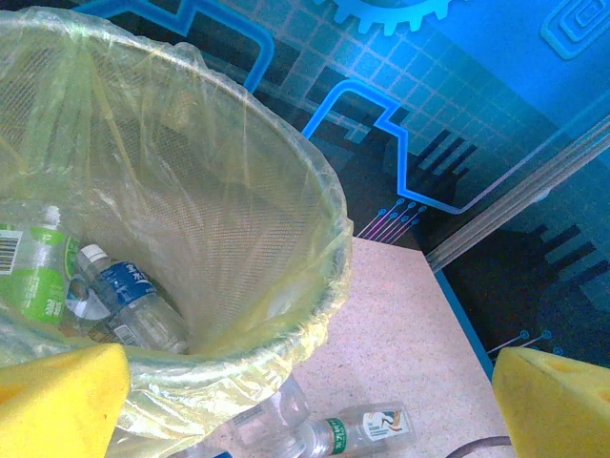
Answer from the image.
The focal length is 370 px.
Operator: If the camera pans steadily, which direction, left or right, keeps the blue-labelled bottle @ column 125, row 287 in view the longest?
a) right
b) left
Robot: b) left
Operator: If this photo were printed on thin paper and viewed through the back against a light, would the green label @ column 338, row 436 appear to the right or left of the blue-labelled bottle @ column 125, row 287?
a) right
b) left
Robot: b) left
Operator: Printing this photo line by line beginning at the top, would the green-labelled bottle @ column 29, row 277 start printing earlier than the green label @ column 338, row 436?
a) yes
b) no
Robot: a) yes
Operator: Reading the photo row by row from the top, which of the green-labelled bottle @ column 29, row 277 or the green label @ column 338, row 436 would you reach first?
a) the green label
b) the green-labelled bottle
Robot: b) the green-labelled bottle
Operator: Explaining to a person looking back at the camera: is the green-labelled bottle @ column 29, row 277 on their left or right relative to the green label @ column 338, row 436?
a) left
b) right
Robot: b) right
Operator: Would a depth camera at this viewpoint give the green-labelled bottle @ column 29, row 277 a lesser depth reading than the green label @ column 338, row 436?
a) no
b) yes
Robot: b) yes
